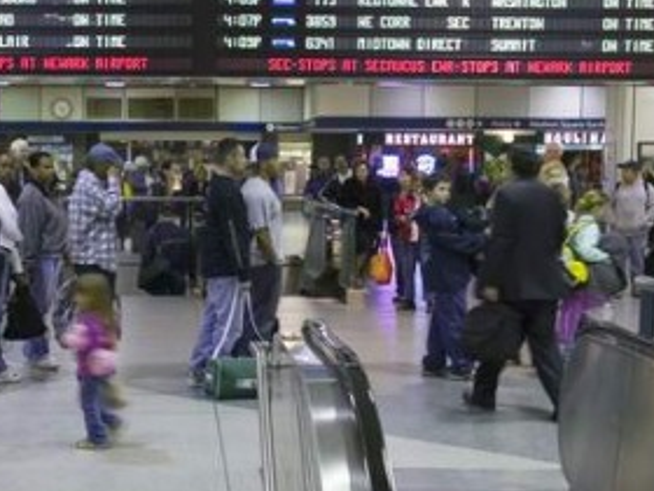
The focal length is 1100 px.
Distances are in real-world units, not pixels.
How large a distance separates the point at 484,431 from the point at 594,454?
5.69ft

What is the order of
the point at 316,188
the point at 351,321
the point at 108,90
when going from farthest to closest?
1. the point at 108,90
2. the point at 316,188
3. the point at 351,321

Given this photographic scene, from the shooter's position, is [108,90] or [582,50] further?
[108,90]

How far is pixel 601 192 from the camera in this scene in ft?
27.9

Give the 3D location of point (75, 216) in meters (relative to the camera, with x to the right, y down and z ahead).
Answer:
(-1.68, -0.19, 7.23)

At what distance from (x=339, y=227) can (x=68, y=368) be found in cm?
487

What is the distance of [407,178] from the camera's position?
13.1m

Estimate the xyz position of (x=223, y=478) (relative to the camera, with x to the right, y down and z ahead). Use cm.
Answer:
(-51, 114, 539)

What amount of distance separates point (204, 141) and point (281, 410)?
24.3 metres

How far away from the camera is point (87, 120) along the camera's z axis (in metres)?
28.4

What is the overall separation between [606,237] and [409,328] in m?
2.07

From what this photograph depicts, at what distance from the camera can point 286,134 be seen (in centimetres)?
2847

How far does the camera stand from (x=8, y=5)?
5870 millimetres

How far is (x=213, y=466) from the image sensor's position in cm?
557

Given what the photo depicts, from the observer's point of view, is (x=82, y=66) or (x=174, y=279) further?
(x=174, y=279)

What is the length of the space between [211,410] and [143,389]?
0.74 metres

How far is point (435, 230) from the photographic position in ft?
25.6

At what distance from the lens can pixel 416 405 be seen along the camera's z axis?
7.17 metres

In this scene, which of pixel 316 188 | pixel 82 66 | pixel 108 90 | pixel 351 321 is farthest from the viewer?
pixel 108 90

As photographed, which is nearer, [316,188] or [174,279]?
[174,279]

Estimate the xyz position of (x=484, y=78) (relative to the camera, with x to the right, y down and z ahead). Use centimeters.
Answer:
(88, -94, 628)

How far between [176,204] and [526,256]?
7.29 metres

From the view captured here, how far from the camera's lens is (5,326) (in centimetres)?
737
